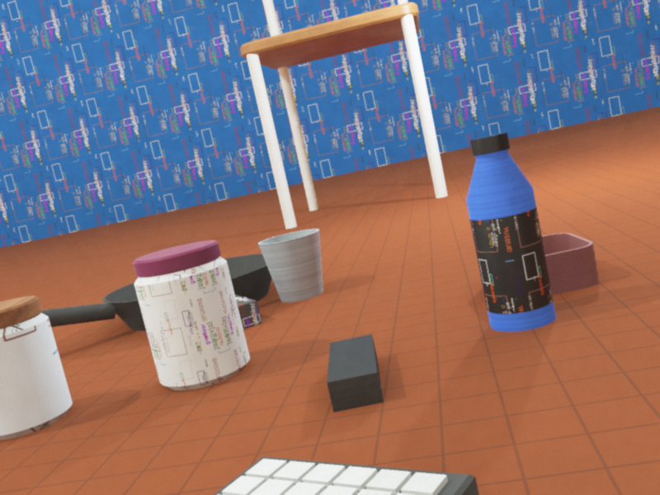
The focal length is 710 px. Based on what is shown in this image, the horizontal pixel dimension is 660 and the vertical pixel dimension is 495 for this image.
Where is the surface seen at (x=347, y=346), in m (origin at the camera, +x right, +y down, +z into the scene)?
(0.014, 0.077, 0.558)

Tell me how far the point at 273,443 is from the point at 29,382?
0.245 metres

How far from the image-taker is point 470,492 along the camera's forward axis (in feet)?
1.074

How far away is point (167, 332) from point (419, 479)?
0.322 m

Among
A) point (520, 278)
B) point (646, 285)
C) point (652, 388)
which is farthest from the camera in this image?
point (646, 285)

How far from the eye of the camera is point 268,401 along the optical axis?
0.537 metres

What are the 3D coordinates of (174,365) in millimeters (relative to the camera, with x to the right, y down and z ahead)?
(-132, 99, 602)

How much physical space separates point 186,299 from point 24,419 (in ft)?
0.530

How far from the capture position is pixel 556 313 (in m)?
0.598

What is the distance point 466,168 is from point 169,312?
1998 mm

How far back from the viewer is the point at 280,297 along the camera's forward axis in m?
0.891

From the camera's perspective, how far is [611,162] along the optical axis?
166.1 cm

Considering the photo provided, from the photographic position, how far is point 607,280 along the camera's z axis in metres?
0.664

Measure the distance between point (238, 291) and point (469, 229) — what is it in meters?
0.425

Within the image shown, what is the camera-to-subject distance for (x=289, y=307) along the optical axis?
85.2 centimetres

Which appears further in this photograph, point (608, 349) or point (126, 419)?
point (126, 419)

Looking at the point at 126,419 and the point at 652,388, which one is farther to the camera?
the point at 126,419

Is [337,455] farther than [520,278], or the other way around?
[520,278]

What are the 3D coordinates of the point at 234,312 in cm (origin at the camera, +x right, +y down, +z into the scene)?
(-8.4, 5.7, 62.5)

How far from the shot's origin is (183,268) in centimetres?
59.3

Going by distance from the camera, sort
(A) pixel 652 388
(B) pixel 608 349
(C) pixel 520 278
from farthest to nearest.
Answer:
1. (C) pixel 520 278
2. (B) pixel 608 349
3. (A) pixel 652 388

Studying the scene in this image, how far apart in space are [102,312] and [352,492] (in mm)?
629

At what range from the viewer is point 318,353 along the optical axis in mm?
634
